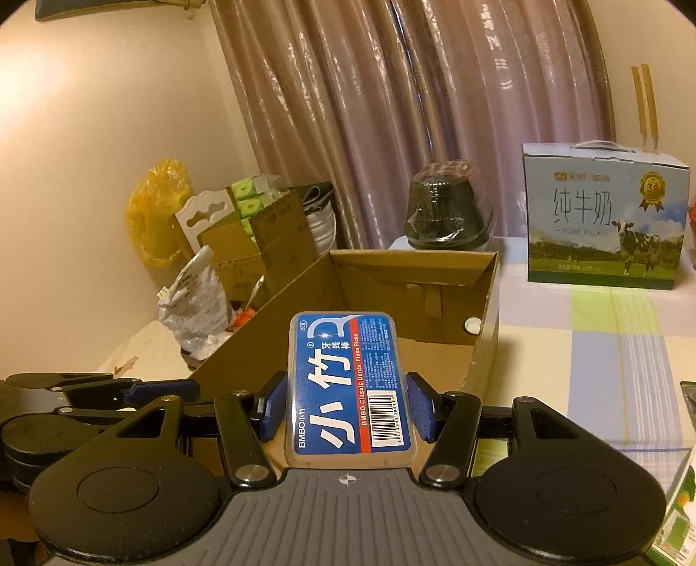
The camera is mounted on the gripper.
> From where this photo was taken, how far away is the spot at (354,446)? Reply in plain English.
I'd say 106mm.
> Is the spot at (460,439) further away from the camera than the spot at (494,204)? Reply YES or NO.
NO
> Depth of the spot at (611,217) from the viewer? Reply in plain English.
About 330mm.
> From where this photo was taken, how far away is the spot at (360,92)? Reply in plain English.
The depth is 1270mm.
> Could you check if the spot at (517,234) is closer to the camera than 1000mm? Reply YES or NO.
NO
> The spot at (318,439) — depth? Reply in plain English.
It's about 107mm away.
